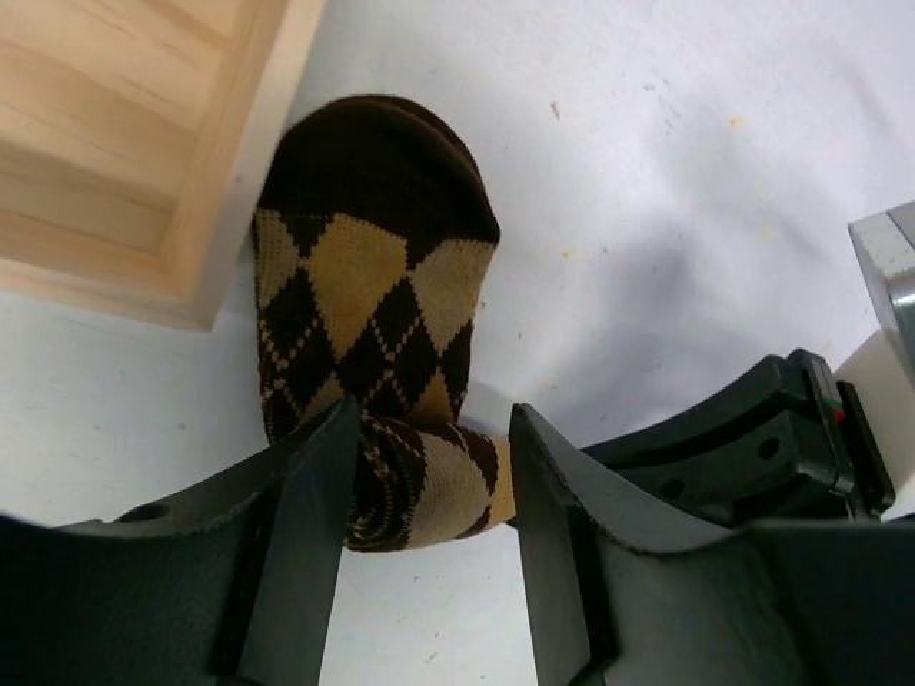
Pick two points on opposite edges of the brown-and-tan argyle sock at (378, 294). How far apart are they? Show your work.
Physical size ≈ 13.1 cm
Endpoints: (368, 96), (392, 550)
Size in pixels = √((392 − 368)² + (550 − 96)²) = 455 px
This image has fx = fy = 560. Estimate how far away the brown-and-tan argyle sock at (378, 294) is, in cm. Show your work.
Depth = focal length × physical size ÷ size in pixels = 560 × 13.1 ÷ 455 = 16.1 cm
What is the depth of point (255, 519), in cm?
7.5
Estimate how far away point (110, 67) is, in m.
0.130
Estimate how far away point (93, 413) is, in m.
0.157
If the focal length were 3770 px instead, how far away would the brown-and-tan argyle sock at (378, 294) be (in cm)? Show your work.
Depth = focal length × physical size ÷ size in pixels = 3770 × 13.1 ÷ 455 = 108.5 cm
